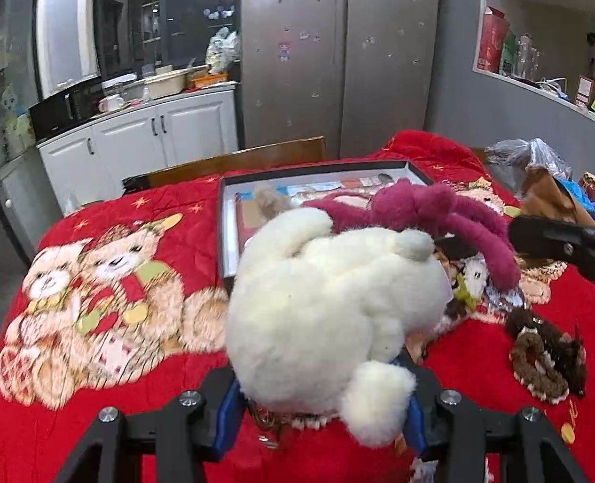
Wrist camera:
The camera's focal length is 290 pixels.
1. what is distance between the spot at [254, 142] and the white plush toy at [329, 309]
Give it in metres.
The real-world distance between the spot at [254, 142] and the white plush toy at [329, 309] is approximately 1.26 m.
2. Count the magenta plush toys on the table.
There is one magenta plush toy.
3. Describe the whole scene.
A black and blue gripper is at a white plush toy above a table covered with a red, bear-patterned cloth. A magenta plush toy, a dark-framed box and some brown fuzzy items are also on the table. Behind it are white cabinets, a cluttered counter and a large grey double-door unit.
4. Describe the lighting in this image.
Fairly even indoor lighting
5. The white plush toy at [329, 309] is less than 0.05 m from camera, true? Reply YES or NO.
NO.
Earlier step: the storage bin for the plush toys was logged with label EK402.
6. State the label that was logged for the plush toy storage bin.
The storage bin was logged with label EK402.
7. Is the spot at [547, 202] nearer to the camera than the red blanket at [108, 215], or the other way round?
Comparing the red blanket at [108, 215] with the spot at [547, 202], the nearer to the camera is the spot at [547, 202].
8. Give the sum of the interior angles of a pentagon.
The interior angles of a pentagon add up to 540 degrees.
